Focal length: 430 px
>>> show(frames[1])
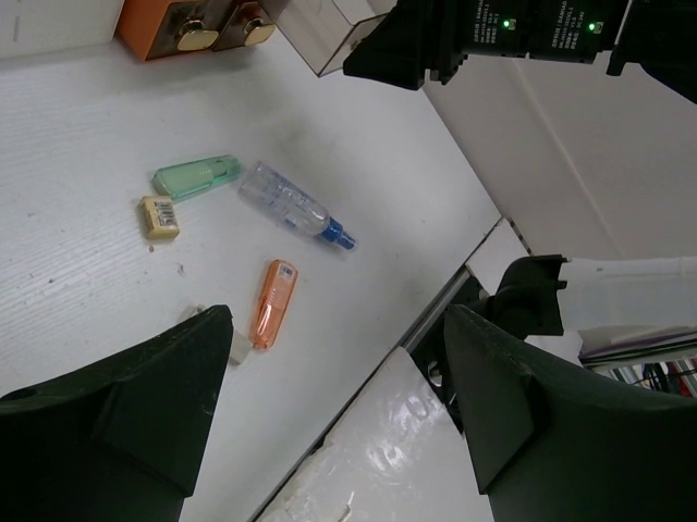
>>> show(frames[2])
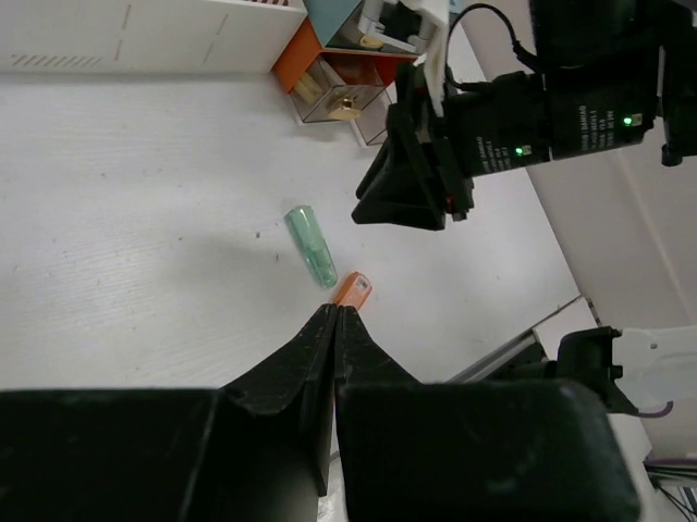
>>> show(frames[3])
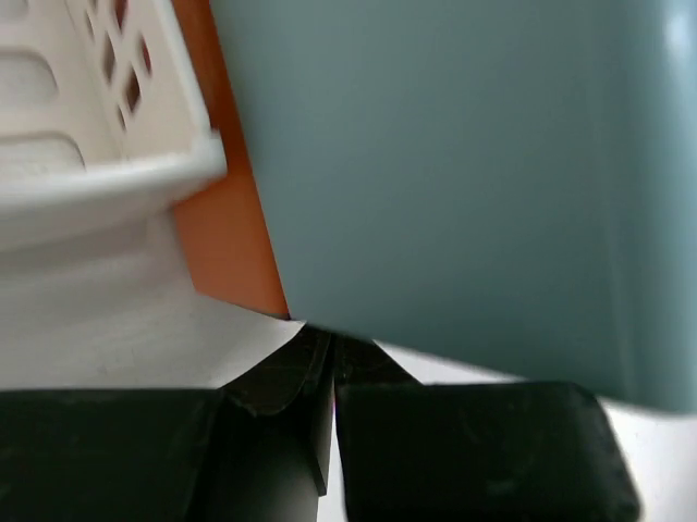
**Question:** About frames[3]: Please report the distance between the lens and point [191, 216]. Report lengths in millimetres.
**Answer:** around 126 mm

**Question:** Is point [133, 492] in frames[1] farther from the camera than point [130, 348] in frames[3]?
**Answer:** nope

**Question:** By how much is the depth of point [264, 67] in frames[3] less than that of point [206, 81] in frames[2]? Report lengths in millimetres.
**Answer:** 336 mm

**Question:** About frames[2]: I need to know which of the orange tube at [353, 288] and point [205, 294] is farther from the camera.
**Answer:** the orange tube at [353, 288]

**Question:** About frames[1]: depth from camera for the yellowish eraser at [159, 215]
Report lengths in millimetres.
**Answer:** around 329 mm

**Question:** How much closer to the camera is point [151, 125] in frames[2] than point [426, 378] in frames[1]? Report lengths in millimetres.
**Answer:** 115 mm

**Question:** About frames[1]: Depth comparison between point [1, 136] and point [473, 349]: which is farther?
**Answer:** point [1, 136]

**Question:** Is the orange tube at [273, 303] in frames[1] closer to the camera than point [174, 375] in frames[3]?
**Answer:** nope

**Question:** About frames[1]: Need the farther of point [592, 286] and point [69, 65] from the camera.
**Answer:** point [592, 286]

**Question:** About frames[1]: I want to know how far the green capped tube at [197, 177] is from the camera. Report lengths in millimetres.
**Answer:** around 365 mm

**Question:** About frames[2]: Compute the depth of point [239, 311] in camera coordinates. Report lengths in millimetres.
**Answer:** around 360 mm

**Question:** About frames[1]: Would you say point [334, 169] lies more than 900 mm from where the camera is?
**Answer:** nope

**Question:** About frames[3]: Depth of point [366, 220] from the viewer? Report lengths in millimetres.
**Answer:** around 71 mm

